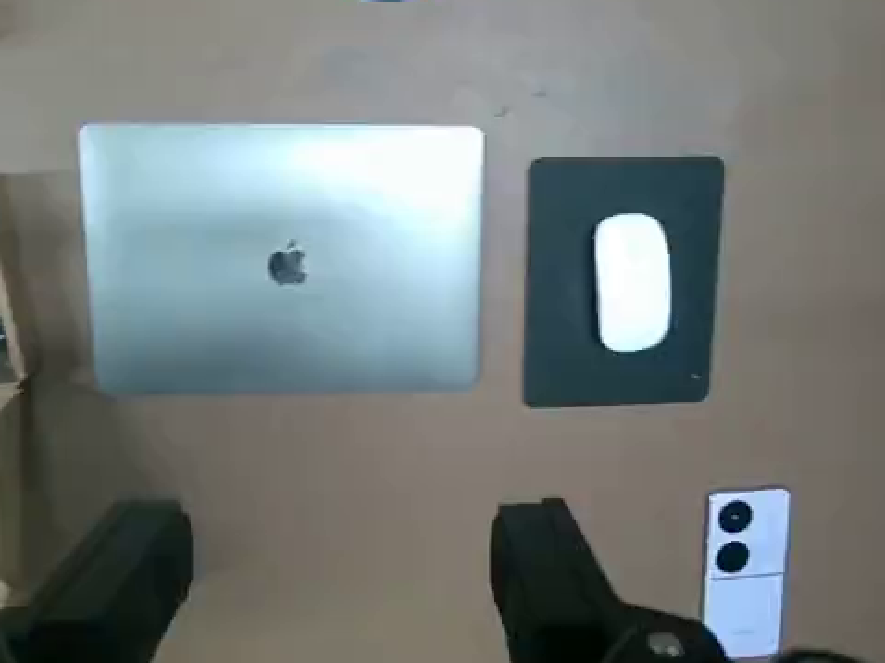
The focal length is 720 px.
[request] How wide must the gripper open to fit around the white mouse? Report lengths in cm. Roughly is fine. Write numbers in words.
[reply] six centimetres
[request] Please compute the straight-line distance between the laptop at (284, 260) and the white mouse at (630, 278). Report lengths in cm. Roughly is fine. Write numbers in words.
[reply] twenty-seven centimetres
[request] Estimate the physical length of the white mouse from the picture. Report lengths in cm. Roughly is fine. Write numbers in words.
[reply] eleven centimetres
[request] The laptop is how far from the camera? Report lengths in cm. Roughly is fine. Write numbers in words.
[reply] fifty-seven centimetres
